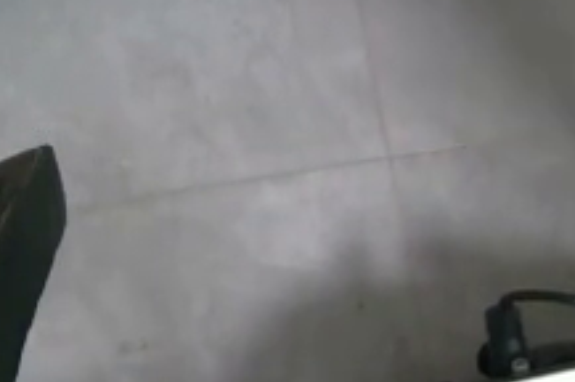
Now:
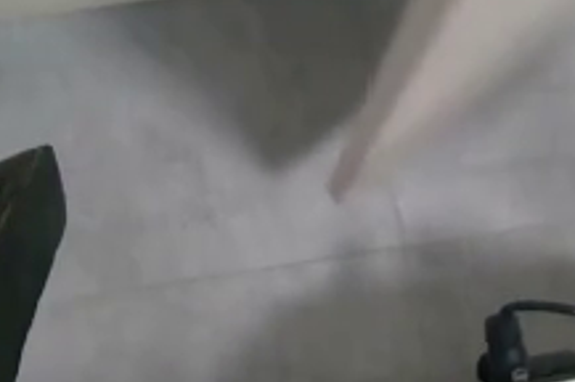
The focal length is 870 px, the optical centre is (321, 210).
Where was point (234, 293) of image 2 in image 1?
[223, 203]
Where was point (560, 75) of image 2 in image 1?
out of view
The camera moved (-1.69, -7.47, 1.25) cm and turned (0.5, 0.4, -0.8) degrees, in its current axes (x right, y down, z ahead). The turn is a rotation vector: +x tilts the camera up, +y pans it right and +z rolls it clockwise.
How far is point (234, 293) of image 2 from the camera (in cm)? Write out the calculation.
In image 1: (223, 203)
Lens distortion: small
With the camera's turn undone = (223, 203) rotated by (-0.5, -0.4, 0.8) degrees = (217, 209)
Shift in y = 209 − 293 = -84 px
Pixels from centre = 209 − 210 = -1 px
Depth = (focal length × move down − pixels from centre × move ahead) / shift = (870 × (-7.47) − (-1) × 1.25) / (-84) = (-6498.9 − (-1.25)) / (-84) = -6497.65 / (-84) = 77.4 cm
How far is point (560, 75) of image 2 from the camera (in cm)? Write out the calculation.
In image 1: out of view, so can't triangulate
Depth ≈ 84.5 cm
